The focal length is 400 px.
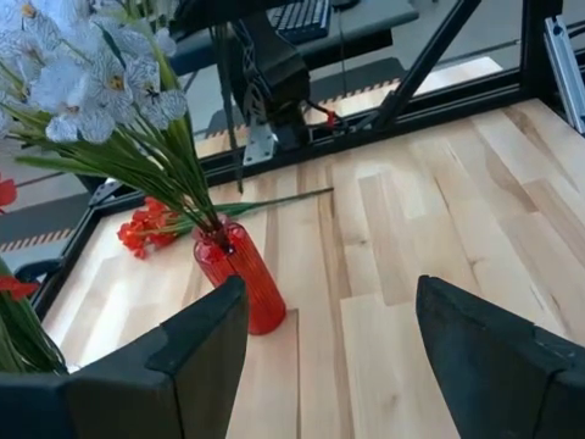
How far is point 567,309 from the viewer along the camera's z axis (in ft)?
1.053

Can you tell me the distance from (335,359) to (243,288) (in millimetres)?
281

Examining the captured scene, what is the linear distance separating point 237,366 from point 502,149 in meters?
0.507

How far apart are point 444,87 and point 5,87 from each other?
58.9 cm

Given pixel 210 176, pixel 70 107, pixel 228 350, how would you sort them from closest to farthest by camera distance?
pixel 228 350 → pixel 70 107 → pixel 210 176

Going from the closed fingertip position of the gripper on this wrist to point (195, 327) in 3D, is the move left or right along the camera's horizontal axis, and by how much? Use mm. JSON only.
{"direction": "left", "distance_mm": 30}

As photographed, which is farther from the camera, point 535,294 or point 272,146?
point 272,146

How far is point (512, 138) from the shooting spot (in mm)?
506

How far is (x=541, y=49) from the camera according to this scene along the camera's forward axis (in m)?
0.510

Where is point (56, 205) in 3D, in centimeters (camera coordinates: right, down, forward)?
(-174.1, -10.3, 292.1)

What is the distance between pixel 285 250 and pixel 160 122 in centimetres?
28.0

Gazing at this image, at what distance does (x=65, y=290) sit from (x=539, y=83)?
72.5 cm

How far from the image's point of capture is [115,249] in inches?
23.82

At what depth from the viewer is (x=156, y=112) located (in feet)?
0.737

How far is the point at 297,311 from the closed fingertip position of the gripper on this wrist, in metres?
0.309

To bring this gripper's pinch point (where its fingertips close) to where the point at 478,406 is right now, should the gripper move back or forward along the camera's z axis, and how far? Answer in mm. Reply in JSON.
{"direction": "back", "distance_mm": 34}

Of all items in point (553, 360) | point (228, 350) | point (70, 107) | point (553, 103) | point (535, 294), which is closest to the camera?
point (553, 360)

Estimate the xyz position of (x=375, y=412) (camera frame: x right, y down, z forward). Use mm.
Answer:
(66, 153, 309)

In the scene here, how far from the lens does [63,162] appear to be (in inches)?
9.08

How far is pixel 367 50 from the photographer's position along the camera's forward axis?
84.8 centimetres

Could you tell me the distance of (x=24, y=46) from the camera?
19.0 cm

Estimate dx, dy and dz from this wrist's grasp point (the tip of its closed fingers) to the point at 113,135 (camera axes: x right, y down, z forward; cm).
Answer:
(-12.0, -7.1, 13.0)

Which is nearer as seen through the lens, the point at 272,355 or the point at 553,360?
the point at 553,360

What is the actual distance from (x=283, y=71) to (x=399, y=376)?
1.341 feet

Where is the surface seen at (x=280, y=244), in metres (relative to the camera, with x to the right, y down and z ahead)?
(-0.014, 0.031, 0.496)

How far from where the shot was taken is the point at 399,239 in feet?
1.441

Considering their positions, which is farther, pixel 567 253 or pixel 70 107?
pixel 567 253
